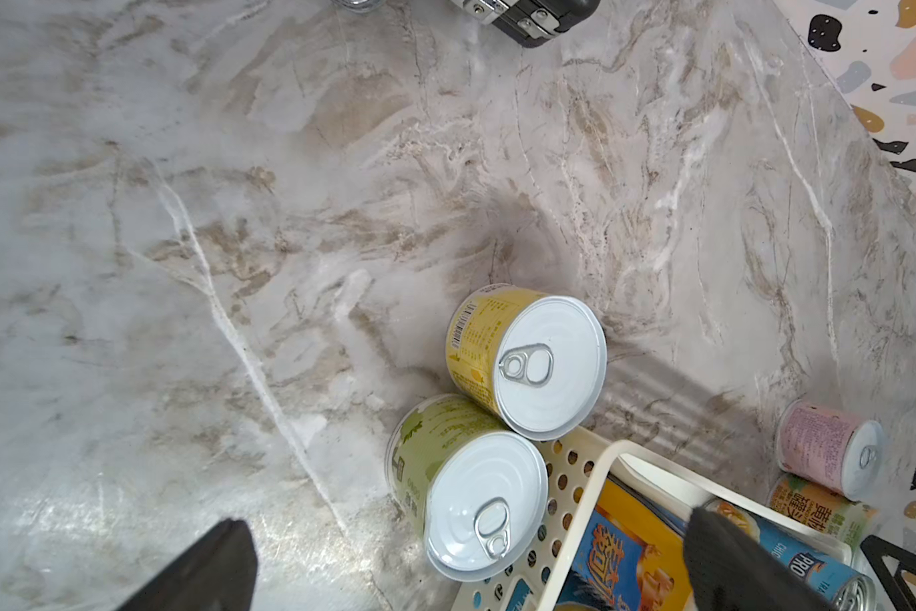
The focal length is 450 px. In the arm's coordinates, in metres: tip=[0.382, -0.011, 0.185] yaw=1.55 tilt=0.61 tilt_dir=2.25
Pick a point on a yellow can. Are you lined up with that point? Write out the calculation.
Yellow can: pixel (525, 339)
Spot straight below the gripper: (320, 357)
Error right in the picture ≈ 0.092 m
Error up in the picture ≈ 0.010 m
Picture right, in the arm's axes = (cos(yaw), sin(yaw)) = (cos(1.55), sin(1.55)) = (0.021, 1.000)
Picture up, in the arm's axes = (-sin(yaw), cos(yaw)) = (-1.000, 0.021)
Move = error right × picture right + error up × picture up = 0.092 × (0.021, 1.000) + 0.010 × (-1.000, 0.021) = (-0.008, 0.092) m
New position = tip + move = (0.382, -0.011) + (-0.008, 0.092) = (0.374, 0.081) m
Distance to move = √((-0.008)² + 0.092²) = 0.092 m
Lined up (within 0.02 m)? 0.092 ≥ 0.02, so no
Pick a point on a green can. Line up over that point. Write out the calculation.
Green can: pixel (467, 478)
Spot straight below the gripper: (320, 357)
Error right in the picture ≈ 0.059 m
Error up in the picture ≈ -0.053 m
Picture right, in the arm's axes = (cos(yaw), sin(yaw)) = (cos(1.55), sin(1.55)) = (0.021, 1.000)
Picture up, in the arm's axes = (-sin(yaw), cos(yaw)) = (-1.000, 0.021)
Move = error right × picture right + error up × picture up = 0.059 × (0.021, 1.000) + (-0.053) × (-1.000, 0.021) = (0.054, 0.058) m
New position = tip + move = (0.382, -0.011) + (0.054, 0.058) = (0.436, 0.047) m
Distance to move = √(0.054² + 0.058²) = 0.079 m
Lined up already (within 0.02 m)? 0.079 ≥ 0.02, so no
